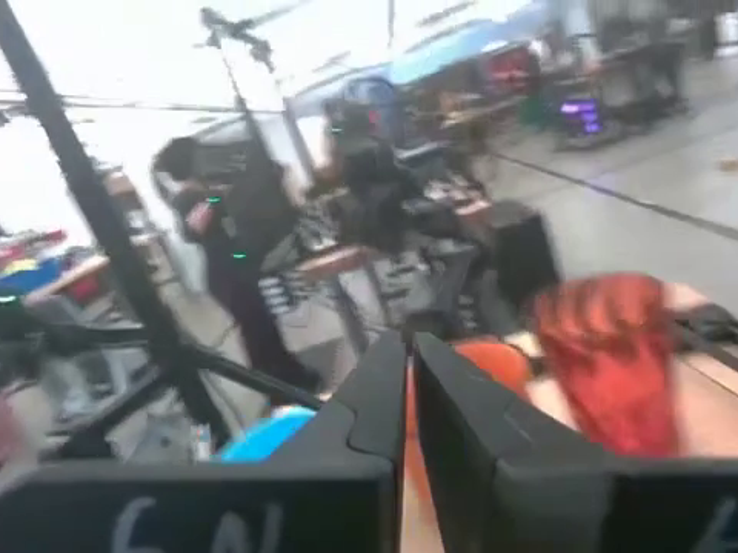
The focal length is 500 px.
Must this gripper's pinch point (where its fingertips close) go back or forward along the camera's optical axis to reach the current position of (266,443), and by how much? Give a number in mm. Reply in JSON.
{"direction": "forward", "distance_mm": 272}

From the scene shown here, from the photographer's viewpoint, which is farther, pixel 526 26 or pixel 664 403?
pixel 526 26

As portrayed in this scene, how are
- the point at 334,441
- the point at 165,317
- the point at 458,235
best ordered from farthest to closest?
the point at 165,317, the point at 458,235, the point at 334,441

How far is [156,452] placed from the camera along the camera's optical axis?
2.607 m

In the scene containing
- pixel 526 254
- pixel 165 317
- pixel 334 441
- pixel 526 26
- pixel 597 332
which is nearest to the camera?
pixel 334 441

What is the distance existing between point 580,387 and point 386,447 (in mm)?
301

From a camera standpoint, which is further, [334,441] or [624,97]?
[624,97]

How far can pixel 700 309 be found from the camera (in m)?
0.677

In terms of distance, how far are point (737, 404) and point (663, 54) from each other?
5160mm

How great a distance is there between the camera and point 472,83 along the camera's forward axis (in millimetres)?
4304

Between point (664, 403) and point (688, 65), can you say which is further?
point (688, 65)

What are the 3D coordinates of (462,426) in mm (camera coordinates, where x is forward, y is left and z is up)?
(74, -14, -22)

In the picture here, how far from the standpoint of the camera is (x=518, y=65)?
4.305 m

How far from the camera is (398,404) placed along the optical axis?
7.4 cm

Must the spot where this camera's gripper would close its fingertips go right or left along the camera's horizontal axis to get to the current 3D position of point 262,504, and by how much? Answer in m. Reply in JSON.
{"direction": "left", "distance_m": 0.018}

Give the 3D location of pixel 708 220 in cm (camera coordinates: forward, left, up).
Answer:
(287.8, -196.2, 32.5)

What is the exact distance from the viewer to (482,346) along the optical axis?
0.360 metres

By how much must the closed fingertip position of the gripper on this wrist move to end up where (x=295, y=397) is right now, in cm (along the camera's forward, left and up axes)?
(58.5, 11.2, -14.9)

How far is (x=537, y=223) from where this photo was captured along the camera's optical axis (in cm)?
234.7

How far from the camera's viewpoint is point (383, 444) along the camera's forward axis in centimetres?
6.3

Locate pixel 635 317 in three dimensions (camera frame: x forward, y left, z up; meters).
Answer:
(0.305, -0.163, -0.025)

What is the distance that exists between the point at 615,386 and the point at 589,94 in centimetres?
482.3

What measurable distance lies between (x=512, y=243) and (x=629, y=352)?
2.092m

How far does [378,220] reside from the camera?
1.847 ft

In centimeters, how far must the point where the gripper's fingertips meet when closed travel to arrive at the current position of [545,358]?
26.1

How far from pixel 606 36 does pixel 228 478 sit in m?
5.217

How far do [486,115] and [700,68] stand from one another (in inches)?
80.24
